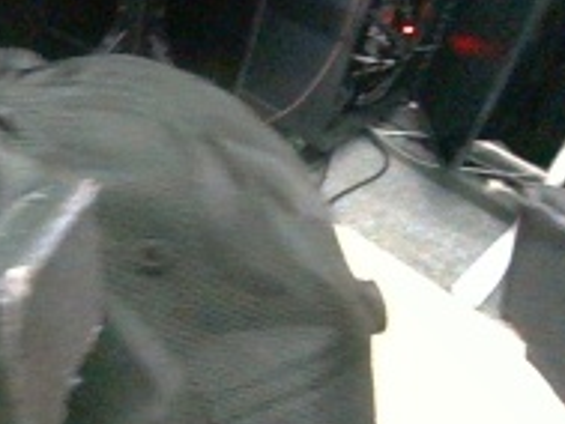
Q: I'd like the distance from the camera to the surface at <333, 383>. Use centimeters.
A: 14.5 centimeters.
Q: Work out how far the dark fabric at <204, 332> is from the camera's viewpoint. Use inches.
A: Roughly 5.4 inches.
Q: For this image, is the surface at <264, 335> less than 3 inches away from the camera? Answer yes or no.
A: no
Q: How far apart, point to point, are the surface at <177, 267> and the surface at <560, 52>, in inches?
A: Around 75.5 inches, point to point.
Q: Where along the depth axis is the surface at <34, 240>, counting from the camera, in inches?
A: Somewhere near 2.9 inches.
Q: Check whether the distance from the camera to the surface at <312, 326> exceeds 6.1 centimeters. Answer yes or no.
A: yes
